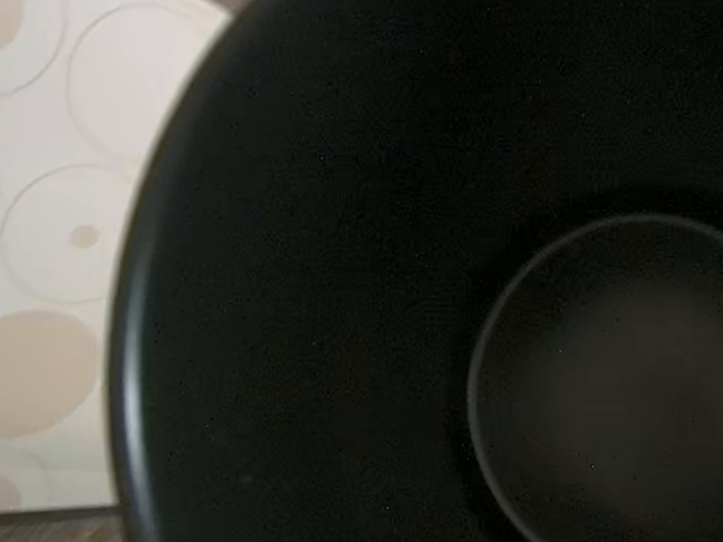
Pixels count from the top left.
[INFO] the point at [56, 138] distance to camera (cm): 56.9
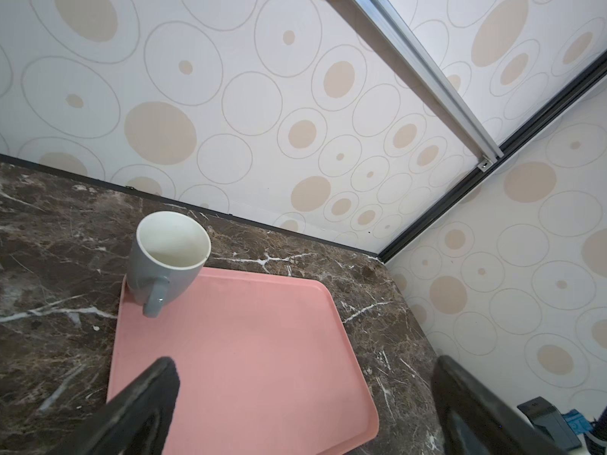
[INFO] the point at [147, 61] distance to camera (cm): 35.1
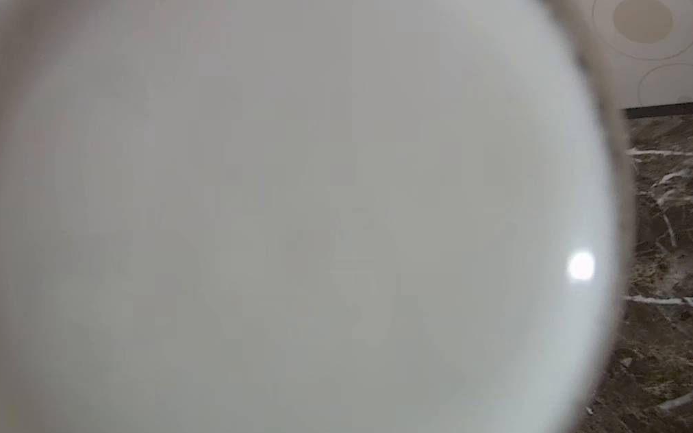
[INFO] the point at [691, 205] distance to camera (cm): 47.7
